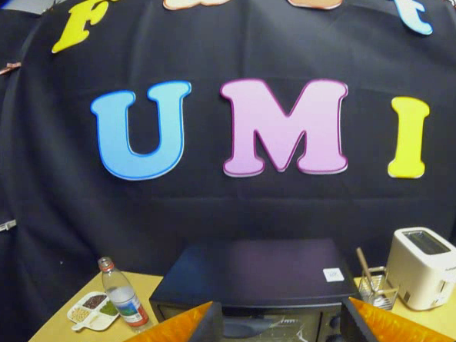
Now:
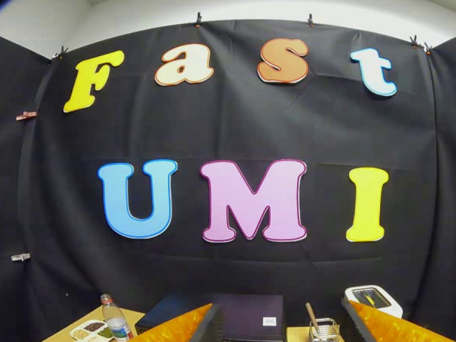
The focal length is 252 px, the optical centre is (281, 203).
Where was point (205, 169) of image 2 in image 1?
[227, 89]
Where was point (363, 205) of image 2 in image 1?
[405, 137]
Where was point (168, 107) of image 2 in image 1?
[180, 30]
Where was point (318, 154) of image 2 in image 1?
[358, 78]
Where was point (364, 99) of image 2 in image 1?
[402, 33]
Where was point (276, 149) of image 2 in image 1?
[312, 69]
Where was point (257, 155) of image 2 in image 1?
[290, 74]
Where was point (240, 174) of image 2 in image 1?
[270, 94]
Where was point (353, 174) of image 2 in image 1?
[395, 102]
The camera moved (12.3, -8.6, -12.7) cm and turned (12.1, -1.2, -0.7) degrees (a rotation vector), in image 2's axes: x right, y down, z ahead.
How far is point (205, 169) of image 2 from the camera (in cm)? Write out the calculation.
In image 1: (227, 89)
Lens distortion: too large to triangulate
Depth by eye ≈ 81.4 cm
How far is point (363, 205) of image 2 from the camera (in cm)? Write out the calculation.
In image 1: (405, 137)
Lens distortion: too large to triangulate
Depth by eye ≈ 87.0 cm
